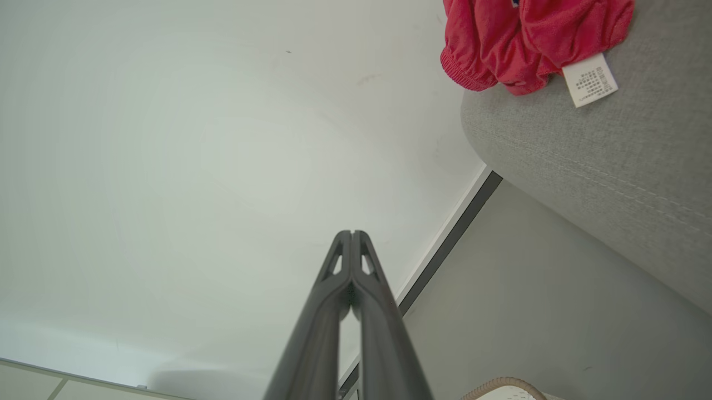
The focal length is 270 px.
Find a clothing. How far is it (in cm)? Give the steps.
Pixel: (513, 43)
Endpoints: (444, 47), (609, 47)
Apparent span = 609 - 444 = 165 px
Physical span ≈ 12.5 cm
Depth = focal length × physical span / apparent span = 270 × 12.5 / 165 = 20.5 cm
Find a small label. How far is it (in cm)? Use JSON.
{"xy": [592, 84], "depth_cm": 18.0}
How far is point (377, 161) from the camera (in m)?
0.659
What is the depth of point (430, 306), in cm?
82.6
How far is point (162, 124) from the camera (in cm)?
57.0
